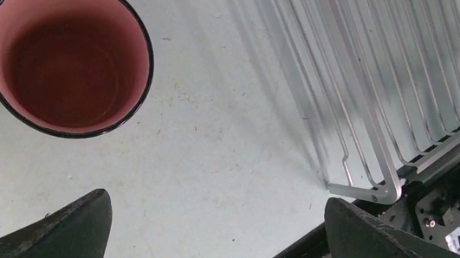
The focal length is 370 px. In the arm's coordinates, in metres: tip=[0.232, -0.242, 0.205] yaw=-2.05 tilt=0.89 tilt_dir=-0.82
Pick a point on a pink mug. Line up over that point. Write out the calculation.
Pink mug: pixel (68, 51)
Going straight down, the gripper lands at: (133, 170)
Gap right in the picture ≈ -0.052 m
Gap up in the picture ≈ 0.099 m
Picture right, in the arm's axes = (cos(yaw), sin(yaw)) = (cos(-2.05), sin(-2.05)) = (-0.461, -0.887)
Picture up, in the arm's axes = (-sin(yaw), cos(yaw)) = (0.887, -0.461)
Move = gap right × picture right + gap up × picture up = -0.052 × (-0.461, -0.887) + 0.099 × (0.887, -0.461) = (0.112, 0.000) m
Target = tip + move = (0.232, -0.242) + (0.112, 0.000) = (0.344, -0.242) m
Length of the move = √(0.112² + 0.000²) = 0.112 m
Lined up already (within 0.02 m)? 0.112 ≥ 0.02, so no
